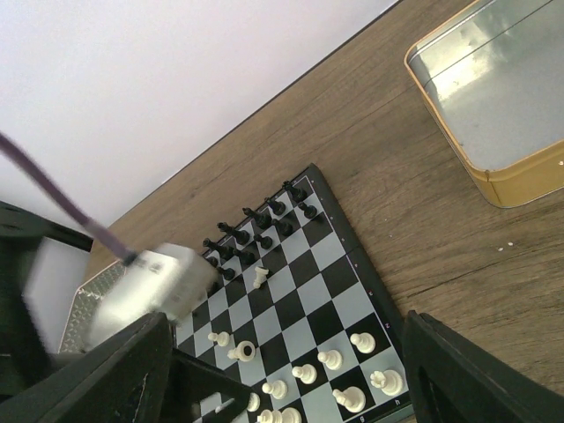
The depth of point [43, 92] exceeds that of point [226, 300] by 15.3 centimeters.
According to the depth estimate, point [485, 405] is 6.3 centimeters from the camera.
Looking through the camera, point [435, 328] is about 8.2 centimeters away.
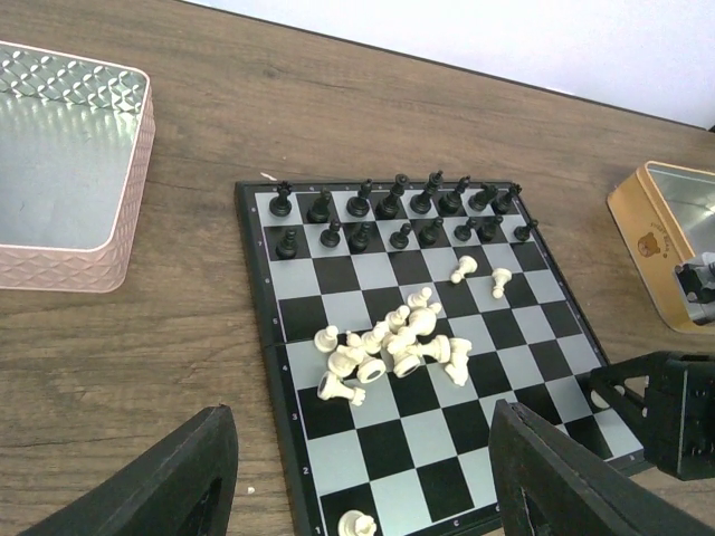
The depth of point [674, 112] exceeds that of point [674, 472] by 47.9 centimeters.
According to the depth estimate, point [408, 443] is 28.1 centimeters from the camera.
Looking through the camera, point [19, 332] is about 26.3 centimeters away.
